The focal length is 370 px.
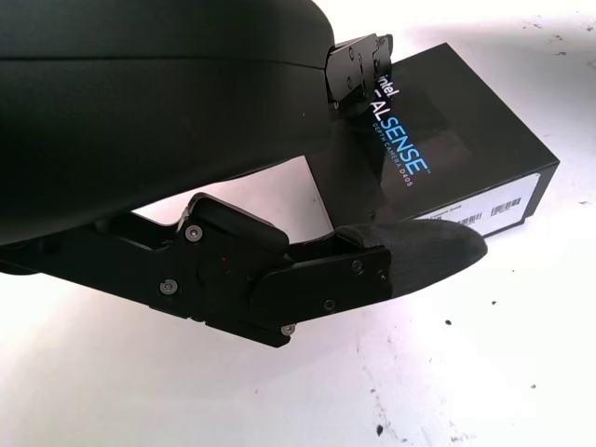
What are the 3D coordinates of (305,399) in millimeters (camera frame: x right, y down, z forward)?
(4, 87, 176)

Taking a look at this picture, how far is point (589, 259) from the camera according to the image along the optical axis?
0.558 feet

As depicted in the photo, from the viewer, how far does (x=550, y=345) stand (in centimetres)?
16.0

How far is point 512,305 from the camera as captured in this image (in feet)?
0.563

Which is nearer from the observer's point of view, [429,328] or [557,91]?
[429,328]

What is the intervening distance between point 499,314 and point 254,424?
0.422 feet

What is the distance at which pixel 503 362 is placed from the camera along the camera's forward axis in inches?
6.39

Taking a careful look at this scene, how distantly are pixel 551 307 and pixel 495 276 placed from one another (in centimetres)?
2.6

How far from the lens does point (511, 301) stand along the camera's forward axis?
0.567 feet

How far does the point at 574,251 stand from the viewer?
0.570 feet

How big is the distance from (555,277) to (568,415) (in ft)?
0.192

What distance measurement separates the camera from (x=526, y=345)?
16.3 centimetres

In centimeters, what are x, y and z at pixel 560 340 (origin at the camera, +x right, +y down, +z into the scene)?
(11.6, 5.3, 16.0)

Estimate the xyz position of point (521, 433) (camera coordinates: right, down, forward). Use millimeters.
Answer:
(91, 87, 147)

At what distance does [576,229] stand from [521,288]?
0.135ft

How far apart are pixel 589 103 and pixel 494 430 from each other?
19.2 cm

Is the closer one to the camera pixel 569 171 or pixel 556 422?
pixel 556 422

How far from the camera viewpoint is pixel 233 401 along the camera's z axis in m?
0.182

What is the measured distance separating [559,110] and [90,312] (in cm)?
31.1

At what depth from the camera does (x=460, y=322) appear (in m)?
0.175
